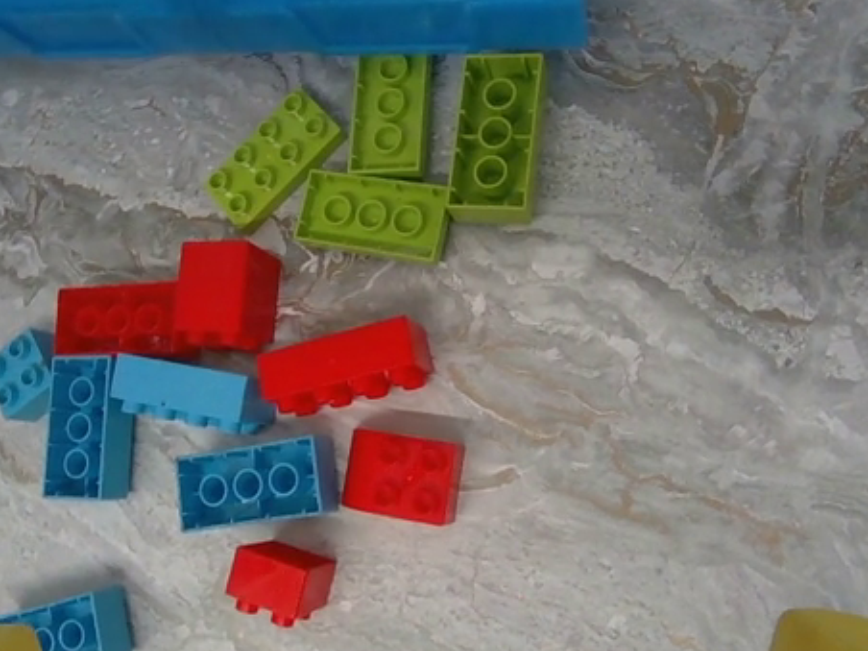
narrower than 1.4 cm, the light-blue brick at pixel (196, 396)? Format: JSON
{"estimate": false}

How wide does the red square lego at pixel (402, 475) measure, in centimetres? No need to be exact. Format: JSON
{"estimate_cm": 3}

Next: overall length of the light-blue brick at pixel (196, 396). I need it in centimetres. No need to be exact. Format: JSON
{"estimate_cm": 7}

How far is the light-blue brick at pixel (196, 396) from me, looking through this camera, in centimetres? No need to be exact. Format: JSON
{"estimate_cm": 31}

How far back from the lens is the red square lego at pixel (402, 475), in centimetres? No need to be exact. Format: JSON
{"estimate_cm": 29}

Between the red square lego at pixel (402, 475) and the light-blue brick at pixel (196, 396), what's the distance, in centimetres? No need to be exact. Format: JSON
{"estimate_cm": 9}

